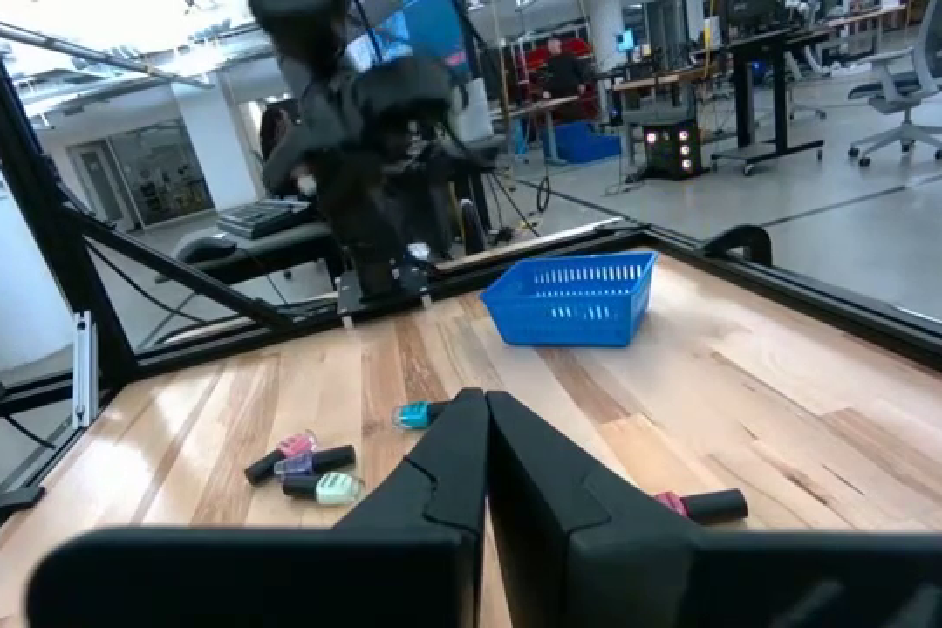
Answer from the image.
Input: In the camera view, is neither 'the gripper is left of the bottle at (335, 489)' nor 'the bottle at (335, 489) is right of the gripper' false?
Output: No
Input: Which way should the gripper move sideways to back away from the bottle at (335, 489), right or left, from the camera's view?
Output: Right
